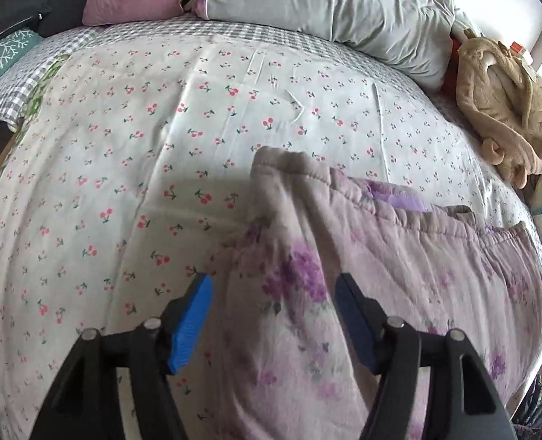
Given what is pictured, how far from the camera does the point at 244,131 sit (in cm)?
26.6

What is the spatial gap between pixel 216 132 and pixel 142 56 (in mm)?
203

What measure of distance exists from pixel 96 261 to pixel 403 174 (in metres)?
0.42

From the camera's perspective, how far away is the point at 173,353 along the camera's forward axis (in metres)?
0.06

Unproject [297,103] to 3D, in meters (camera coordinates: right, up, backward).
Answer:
(0.035, 0.159, -0.288)

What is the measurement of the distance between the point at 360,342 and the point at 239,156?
0.739 ft

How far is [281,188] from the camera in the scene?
17.6 centimetres

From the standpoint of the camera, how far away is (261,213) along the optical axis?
0.545 ft

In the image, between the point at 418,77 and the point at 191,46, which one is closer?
the point at 191,46

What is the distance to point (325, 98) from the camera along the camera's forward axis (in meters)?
0.30

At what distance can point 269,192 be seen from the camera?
0.17 m

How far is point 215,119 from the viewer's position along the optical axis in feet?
0.85

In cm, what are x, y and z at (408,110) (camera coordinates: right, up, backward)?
(26.1, 20.9, -34.9)

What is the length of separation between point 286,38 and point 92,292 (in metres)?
0.57

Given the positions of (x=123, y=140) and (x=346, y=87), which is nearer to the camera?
(x=123, y=140)

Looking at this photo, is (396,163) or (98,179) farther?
(396,163)

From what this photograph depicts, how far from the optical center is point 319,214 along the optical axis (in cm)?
17.1

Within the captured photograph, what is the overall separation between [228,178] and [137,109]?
0.17 m

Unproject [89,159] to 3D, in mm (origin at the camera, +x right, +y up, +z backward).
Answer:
(-225, 75, -213)

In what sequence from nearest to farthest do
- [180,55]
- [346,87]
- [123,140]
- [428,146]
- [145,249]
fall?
[145,249]
[123,140]
[180,55]
[346,87]
[428,146]

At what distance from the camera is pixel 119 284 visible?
0.557 ft

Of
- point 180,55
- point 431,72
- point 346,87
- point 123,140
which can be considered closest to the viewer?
point 123,140

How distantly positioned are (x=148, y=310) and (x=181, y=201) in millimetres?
111
